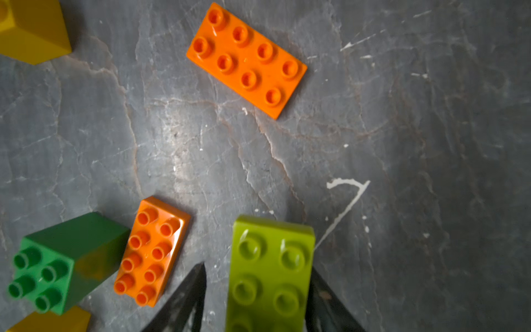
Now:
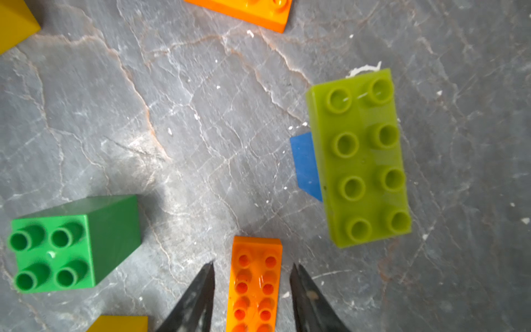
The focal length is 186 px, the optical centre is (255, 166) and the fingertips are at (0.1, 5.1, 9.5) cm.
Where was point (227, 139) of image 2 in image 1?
[196, 197]
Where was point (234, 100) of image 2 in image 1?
[212, 167]
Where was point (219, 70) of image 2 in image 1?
[206, 135]
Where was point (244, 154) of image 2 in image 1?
[206, 217]
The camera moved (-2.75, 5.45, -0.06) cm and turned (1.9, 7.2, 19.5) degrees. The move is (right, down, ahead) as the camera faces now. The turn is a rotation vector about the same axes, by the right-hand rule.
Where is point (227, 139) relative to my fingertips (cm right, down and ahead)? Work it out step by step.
In image 1: (196, 197)
Lens distortion: small
Corrected for the turn = (196, 197) rotated by (-1.9, -7.2, -19.5) degrees = (185, 228)
Shift in y = 228 - 139 = 89 px
Pixels from centre = 228 - 166 = 62 px
Depth = (focal length × move down - pixels from centre × move ahead) / shift = (186 × 5.45 - 62 × (-0.06)) / 89 = (1013.7 - (-3.72)) / 89 = 1017.42 / 89 = 11.4 cm
Right of the camera = (x - centre x) × depth / focal length = (227 - 255) × 11.4 / 186 = -1.7 cm
Down from the camera = (y - centre y) × depth / focal length = (139 - 166) × 11.4 / 186 = -1.7 cm
From the fingertips = (right, down, depth) - fingertips = (-1.7, -1.7, 11.4) - (0.1, 5.1, 9.5) = (-1.8, -6.8, 1.9) cm
Between the fingers? no
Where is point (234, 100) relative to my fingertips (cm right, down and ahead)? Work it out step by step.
In image 1: (212, 167)
Lens distortion: small
Corrected for the turn = (212, 167) rotated by (-1.9, -7.2, -19.5) degrees = (191, 192)
Shift in y = 192 - 100 = 92 px
Pixels from centre = 192 - 166 = 26 px
Depth = (focal length × move down - pixels from centre × move ahead) / shift = (186 × 5.45 - 26 × (-0.06)) / 92 = (1013.7 - (-1.56)) / 92 = 1015.26 / 92 = 11.0 cm
Right of the camera ≈ -1.2 cm
Down from the camera ≈ -3.6 cm
From the fingertips = (right, down, depth) - fingertips = (-1.2, -3.6, 11.0) - (0.1, 5.1, 9.5) = (-1.3, -8.7, 1.5) cm
Between the fingers? no
